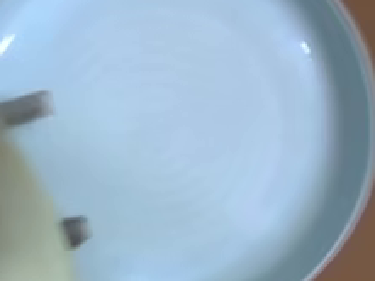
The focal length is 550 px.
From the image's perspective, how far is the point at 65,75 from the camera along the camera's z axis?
0.238m

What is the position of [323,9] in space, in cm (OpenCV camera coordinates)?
(5.6, -5.6, 24.2)

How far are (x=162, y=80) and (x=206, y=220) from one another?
66 millimetres

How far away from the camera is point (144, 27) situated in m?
0.242

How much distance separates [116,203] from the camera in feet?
0.811

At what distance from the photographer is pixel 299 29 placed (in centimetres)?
25.0

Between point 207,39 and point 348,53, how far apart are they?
5.9 cm

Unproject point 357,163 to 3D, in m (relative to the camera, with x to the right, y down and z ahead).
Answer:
(0.071, 0.009, 0.248)

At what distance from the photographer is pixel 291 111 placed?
0.253 metres

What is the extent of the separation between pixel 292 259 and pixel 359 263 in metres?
0.199

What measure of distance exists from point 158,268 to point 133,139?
0.196 ft

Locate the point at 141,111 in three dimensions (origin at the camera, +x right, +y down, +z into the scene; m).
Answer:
(-0.021, -0.013, 0.245)

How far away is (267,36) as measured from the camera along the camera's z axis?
0.250 metres

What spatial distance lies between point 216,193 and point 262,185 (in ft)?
0.068

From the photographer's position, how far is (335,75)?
250mm

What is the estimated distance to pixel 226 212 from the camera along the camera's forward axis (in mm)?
254

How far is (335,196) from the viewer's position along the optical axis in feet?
0.828
